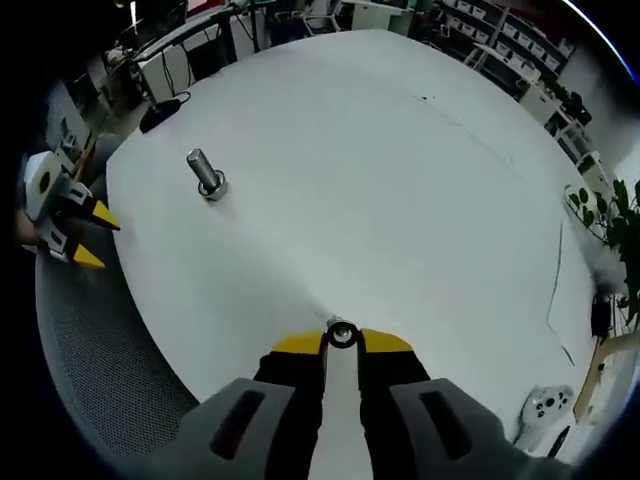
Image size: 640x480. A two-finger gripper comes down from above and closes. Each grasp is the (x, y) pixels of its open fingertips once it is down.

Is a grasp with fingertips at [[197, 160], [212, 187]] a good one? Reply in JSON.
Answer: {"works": true}

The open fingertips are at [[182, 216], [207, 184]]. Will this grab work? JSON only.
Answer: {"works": false, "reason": "finger_hits_object"}

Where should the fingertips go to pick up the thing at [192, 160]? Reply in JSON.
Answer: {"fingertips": [[187, 185], [223, 159]]}

